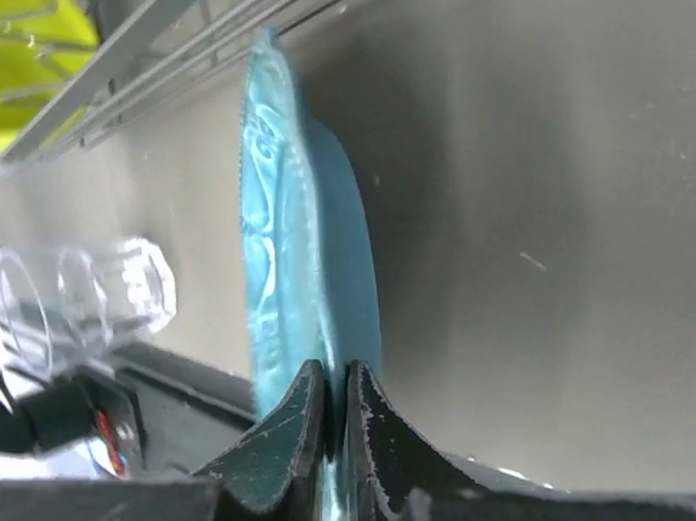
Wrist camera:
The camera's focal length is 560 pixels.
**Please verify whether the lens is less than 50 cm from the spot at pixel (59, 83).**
yes

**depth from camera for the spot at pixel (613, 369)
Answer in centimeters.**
19.0

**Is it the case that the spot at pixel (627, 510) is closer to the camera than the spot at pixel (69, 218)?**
yes

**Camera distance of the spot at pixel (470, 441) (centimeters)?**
23.9

